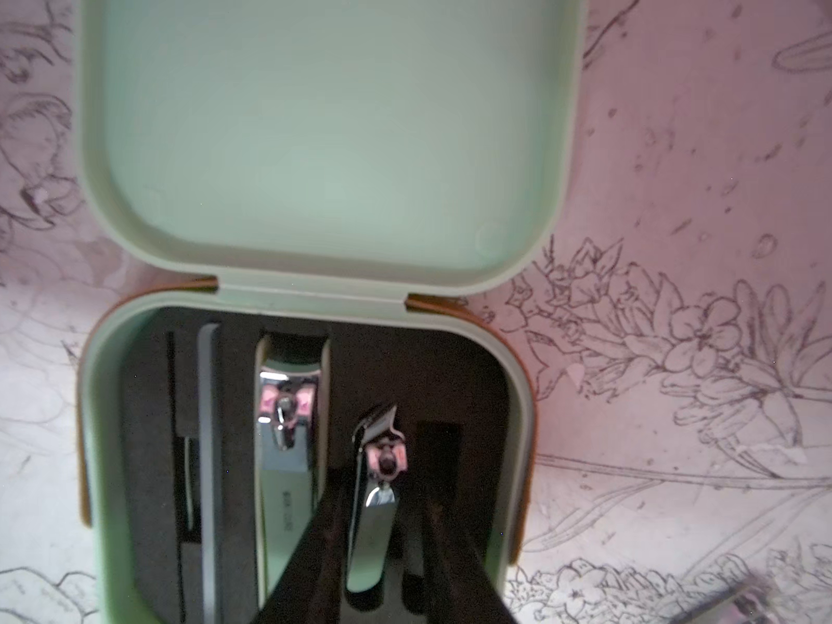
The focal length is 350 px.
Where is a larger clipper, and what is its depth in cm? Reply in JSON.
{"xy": [289, 459], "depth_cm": 9.4}
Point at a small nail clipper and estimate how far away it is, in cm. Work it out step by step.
Pixel: (374, 519)
Opposite edges: (352, 506), (398, 509)
Size in the image = sqrt((398 - 352)**2 + (509 - 506)**2) = 46 px
Actual size ~ 1.2 cm
Distance from the camera = focal length * actual size / size in the image = 350 * 1.2 / 46 = 9.1 cm
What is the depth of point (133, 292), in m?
0.098
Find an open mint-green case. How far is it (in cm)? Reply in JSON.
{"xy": [98, 432], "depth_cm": 9.4}
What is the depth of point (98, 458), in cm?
9.5
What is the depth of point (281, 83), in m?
0.083
